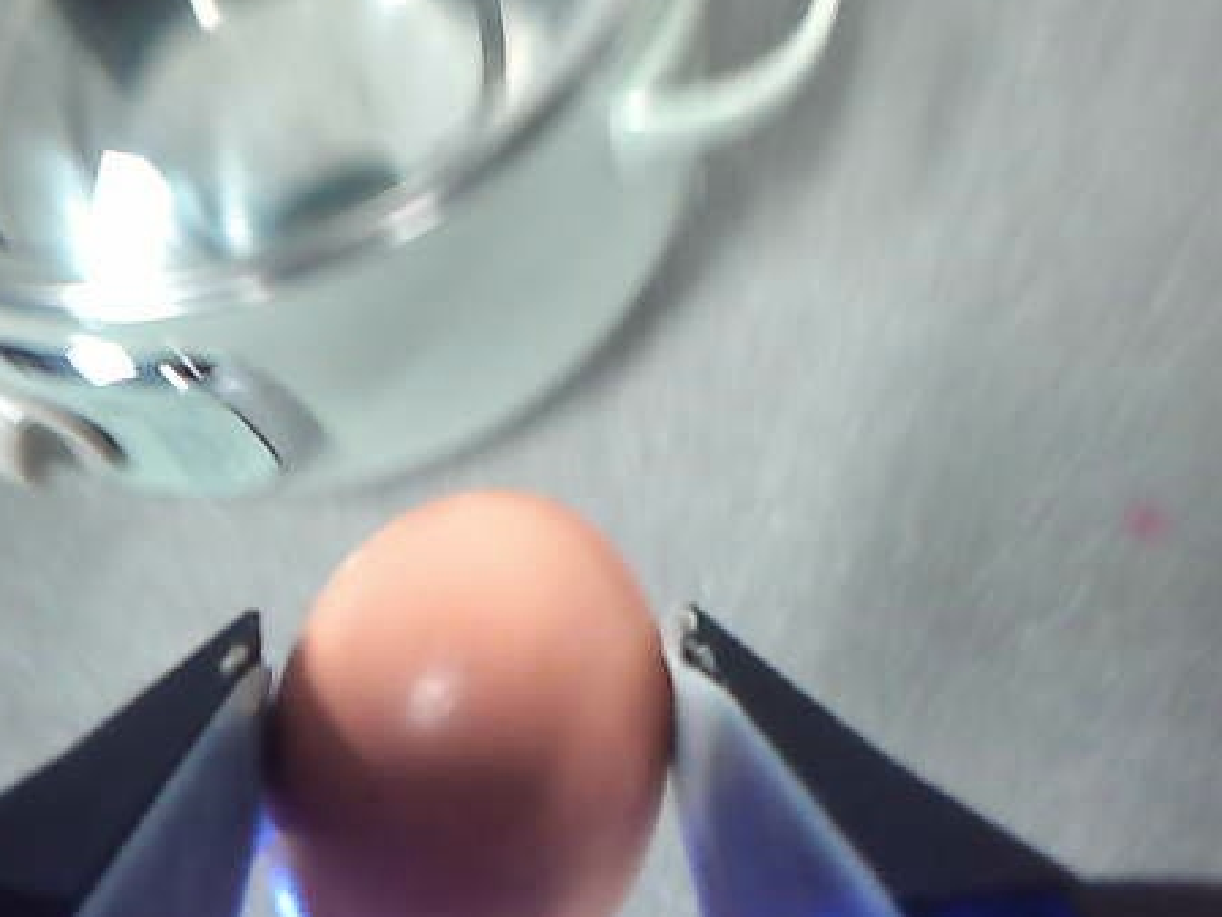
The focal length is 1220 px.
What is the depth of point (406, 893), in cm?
11.0
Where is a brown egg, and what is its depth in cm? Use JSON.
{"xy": [469, 730], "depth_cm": 11.0}
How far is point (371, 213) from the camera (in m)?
0.24
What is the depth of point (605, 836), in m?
0.11
